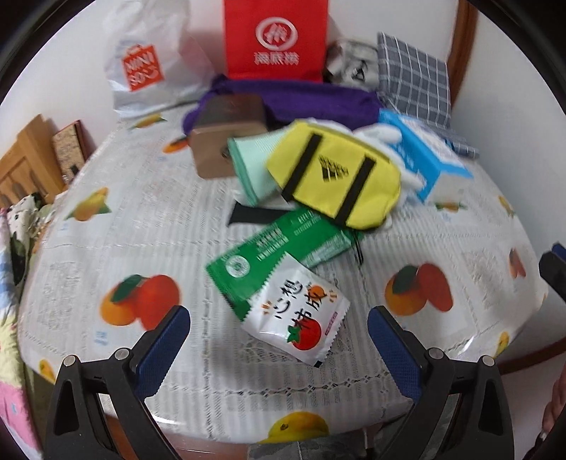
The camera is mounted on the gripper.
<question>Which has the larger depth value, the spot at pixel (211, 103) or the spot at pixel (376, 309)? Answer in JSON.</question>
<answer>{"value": "spot at pixel (211, 103)"}</answer>
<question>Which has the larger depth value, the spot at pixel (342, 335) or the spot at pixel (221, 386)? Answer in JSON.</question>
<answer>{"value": "spot at pixel (342, 335)"}</answer>
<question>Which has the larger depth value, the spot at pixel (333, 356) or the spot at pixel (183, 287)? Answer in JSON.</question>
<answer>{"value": "spot at pixel (183, 287)"}</answer>
